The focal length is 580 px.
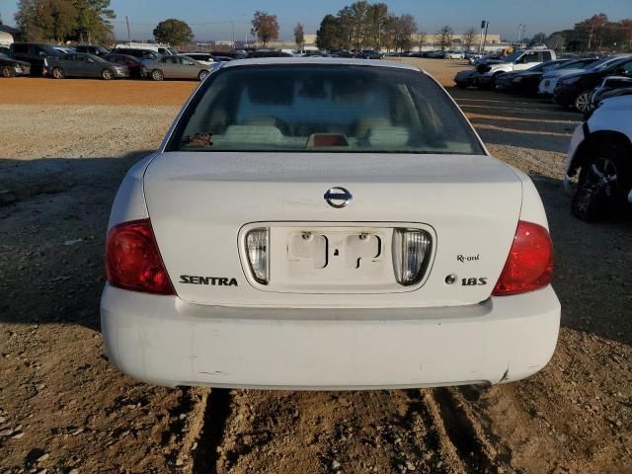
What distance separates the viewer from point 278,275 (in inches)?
85.0

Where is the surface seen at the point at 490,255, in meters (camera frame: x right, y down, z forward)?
(0.66, 0.07, 2.19)

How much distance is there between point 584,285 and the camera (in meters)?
4.28

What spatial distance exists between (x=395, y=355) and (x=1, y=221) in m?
4.79

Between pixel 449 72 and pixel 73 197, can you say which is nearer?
pixel 73 197

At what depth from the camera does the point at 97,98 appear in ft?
69.1

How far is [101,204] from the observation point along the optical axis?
6.13 metres

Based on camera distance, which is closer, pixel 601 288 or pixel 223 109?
pixel 223 109

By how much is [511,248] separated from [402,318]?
499mm

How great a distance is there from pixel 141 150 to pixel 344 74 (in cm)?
713

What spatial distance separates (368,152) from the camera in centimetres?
265

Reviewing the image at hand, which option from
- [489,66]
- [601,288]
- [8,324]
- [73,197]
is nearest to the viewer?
[8,324]

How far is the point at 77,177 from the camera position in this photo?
7.45 meters

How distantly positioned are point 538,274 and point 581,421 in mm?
898

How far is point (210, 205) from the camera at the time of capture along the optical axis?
210 cm

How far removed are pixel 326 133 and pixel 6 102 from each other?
19.6 metres

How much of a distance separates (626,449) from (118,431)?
2.25 meters

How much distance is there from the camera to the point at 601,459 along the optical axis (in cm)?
244

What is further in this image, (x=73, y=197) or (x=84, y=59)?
(x=84, y=59)

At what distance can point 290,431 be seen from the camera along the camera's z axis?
8.61 feet

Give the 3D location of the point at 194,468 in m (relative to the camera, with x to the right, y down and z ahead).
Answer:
(-0.50, 0.95, 2.37)

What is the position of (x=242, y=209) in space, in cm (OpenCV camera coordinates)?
(-27, -10, 209)

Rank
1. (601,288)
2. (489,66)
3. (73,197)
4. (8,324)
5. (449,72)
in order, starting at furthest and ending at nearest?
(449,72) → (489,66) → (73,197) → (601,288) → (8,324)
